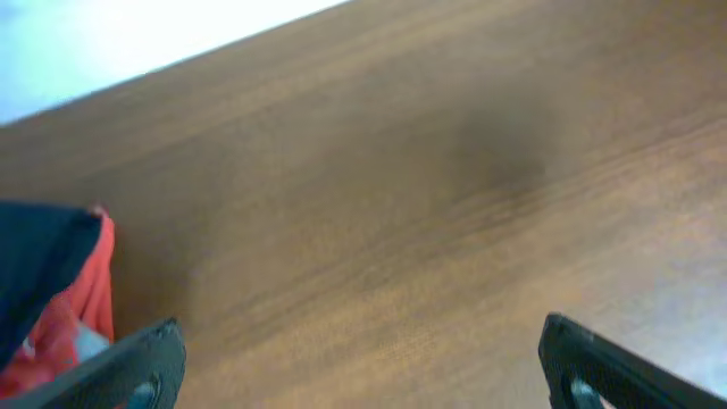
**Question:** From the camera's point of view, is the surface at <609, 345> more than 3.4cm away?
Options: Yes | No
**Answer:** Yes

**Question:** Checking: how far is the surface at <667, 35> from the surface at <609, 345>?
Options: 162cm | 57cm | 96cm
**Answer:** 57cm

**Question:** What's the depth to the surface at <65, 345>?
Options: 12cm | 27cm | 18cm | 8cm
**Answer:** 27cm

**Question:** What's the distance from my viewpoint to the surface at <616, 63>?
Options: 202cm | 21cm | 45cm | 96cm
**Answer:** 45cm

**Question:** Does the camera see the surface at <687, 358> from a shorter distance than the surface at <177, 150>?
Options: No | Yes
**Answer:** Yes

**Question:** Give me the depth of the surface at <667, 35>.
Options: 47cm | 23cm
**Answer:** 47cm

